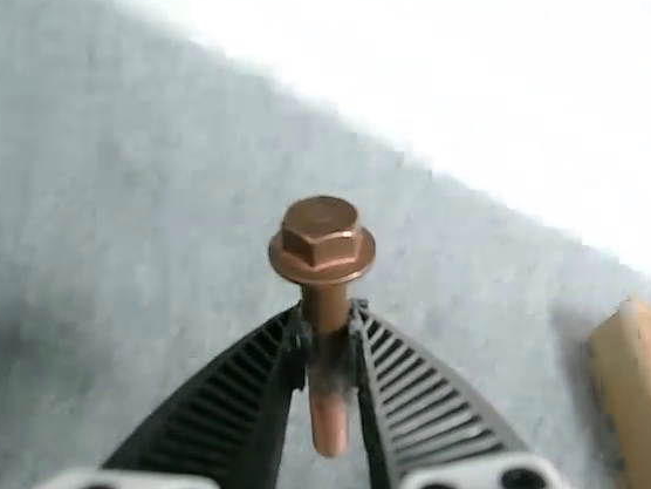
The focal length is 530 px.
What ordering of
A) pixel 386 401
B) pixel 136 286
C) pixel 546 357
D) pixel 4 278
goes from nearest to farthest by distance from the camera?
1. pixel 386 401
2. pixel 4 278
3. pixel 136 286
4. pixel 546 357

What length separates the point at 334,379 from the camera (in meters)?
0.12

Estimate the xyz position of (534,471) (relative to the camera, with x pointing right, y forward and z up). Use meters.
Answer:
(0.030, 0.075, -0.033)

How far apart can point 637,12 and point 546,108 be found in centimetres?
8.9

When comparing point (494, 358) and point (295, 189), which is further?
point (295, 189)

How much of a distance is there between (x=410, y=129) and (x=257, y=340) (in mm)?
363

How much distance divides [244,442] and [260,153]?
29.5 centimetres

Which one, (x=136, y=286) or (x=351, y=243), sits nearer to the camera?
(x=351, y=243)

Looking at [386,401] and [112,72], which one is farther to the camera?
[112,72]

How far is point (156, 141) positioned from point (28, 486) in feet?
0.68

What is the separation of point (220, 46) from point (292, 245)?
0.35 meters

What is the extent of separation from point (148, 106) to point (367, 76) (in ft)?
0.57

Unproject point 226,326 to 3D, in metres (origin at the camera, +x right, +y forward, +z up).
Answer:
(-0.047, 0.251, -0.039)

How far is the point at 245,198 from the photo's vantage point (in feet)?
1.06

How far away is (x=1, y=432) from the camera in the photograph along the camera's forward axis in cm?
18.0

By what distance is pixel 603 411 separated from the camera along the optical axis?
337 millimetres

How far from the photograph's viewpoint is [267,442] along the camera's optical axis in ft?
0.31

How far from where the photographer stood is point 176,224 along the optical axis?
0.927 feet

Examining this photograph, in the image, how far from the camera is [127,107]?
334 millimetres

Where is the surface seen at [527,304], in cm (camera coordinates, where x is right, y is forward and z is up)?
(14.9, 38.5, -4.4)

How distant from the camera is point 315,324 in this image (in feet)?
0.38

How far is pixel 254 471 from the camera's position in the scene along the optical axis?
87 mm

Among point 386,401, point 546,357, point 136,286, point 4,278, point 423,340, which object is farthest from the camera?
point 546,357
